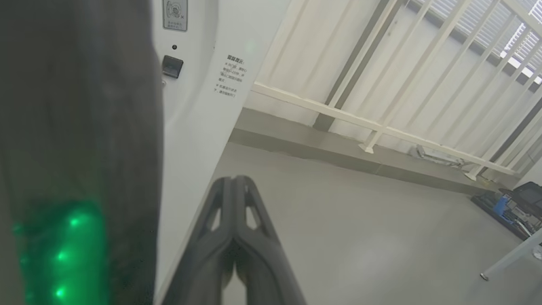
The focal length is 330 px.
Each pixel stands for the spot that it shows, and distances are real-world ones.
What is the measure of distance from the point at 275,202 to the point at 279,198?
0.027 m

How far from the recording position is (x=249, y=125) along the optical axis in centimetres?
138.9

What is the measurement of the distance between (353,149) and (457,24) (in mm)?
675

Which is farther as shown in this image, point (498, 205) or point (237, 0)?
point (498, 205)

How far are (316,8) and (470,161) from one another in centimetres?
131.7

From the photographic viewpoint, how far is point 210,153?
0.426 m

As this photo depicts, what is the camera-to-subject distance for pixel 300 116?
158.4 centimetres

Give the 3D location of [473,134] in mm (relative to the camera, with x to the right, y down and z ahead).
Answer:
(1061, -99, 1844)

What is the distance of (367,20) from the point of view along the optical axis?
4.305 ft

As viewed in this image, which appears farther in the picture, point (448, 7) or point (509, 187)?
point (509, 187)

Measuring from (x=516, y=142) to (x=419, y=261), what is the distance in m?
1.264

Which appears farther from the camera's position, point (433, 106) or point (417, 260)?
point (433, 106)

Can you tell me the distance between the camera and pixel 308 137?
1.532 metres

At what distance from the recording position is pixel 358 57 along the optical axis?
4.519 ft

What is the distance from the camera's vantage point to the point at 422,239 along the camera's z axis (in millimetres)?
1320

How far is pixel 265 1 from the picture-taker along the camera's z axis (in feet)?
1.104

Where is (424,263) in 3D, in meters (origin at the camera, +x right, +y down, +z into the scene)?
(0.503, 0.365, 1.182)

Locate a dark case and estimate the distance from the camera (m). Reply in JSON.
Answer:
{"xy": [530, 204], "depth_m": 2.008}
